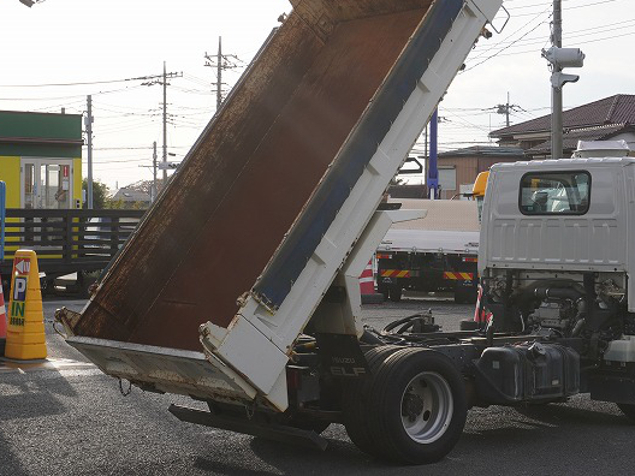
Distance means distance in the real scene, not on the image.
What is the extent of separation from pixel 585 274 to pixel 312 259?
3.29m

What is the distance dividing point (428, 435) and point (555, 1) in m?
21.3

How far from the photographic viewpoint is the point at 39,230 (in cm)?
2047

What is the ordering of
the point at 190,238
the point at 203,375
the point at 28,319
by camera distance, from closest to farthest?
the point at 203,375
the point at 190,238
the point at 28,319

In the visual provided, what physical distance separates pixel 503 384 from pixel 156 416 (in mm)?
2841

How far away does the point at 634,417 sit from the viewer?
8.49m

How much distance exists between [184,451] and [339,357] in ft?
4.72

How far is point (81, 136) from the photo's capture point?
2541 cm

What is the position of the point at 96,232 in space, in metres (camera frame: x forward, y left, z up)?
(20.67, 4.43, 0.11)

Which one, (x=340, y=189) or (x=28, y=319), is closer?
(x=340, y=189)

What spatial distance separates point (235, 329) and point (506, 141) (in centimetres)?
5633

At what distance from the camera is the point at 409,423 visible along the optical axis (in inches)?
270

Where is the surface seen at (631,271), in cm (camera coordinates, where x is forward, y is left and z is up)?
(829, -252, -27)

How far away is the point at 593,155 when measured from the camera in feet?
31.3

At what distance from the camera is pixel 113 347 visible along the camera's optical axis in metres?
6.62

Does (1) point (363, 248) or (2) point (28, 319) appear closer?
(1) point (363, 248)

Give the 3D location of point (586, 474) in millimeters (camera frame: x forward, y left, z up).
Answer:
(6779, -1765, -1551)

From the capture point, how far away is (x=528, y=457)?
729 centimetres

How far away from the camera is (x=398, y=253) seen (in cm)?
2078

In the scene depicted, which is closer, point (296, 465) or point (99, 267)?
point (296, 465)

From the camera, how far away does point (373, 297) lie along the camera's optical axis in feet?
32.3

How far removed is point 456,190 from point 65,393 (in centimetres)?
5598

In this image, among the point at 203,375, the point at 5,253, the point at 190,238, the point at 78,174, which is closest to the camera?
the point at 203,375
